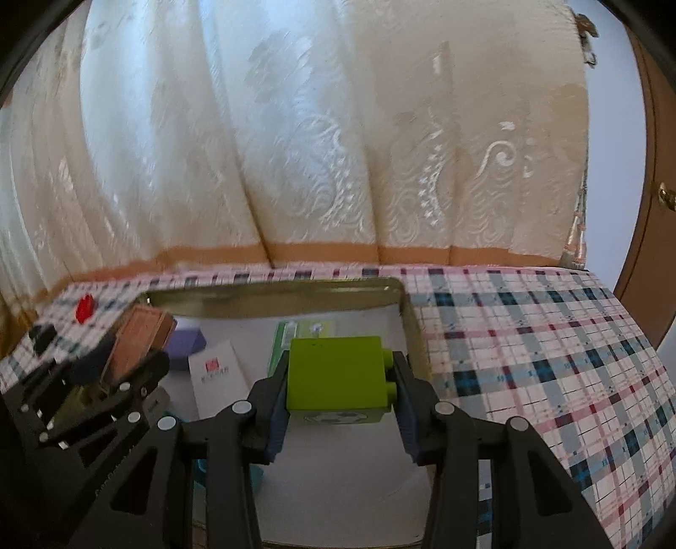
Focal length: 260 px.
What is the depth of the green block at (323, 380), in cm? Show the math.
Actual span ~ 3.7 cm
Opposite edges: (287, 382), (385, 379)
Span in pixels = sqrt((385 - 287)**2 + (382 - 379)**2) = 98 px
Distance = focal length * actual span / span in pixels = 260 * 3.7 / 98 = 9.8 cm
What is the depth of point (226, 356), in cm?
18.3
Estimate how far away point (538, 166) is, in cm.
22.0
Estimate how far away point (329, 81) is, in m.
0.20
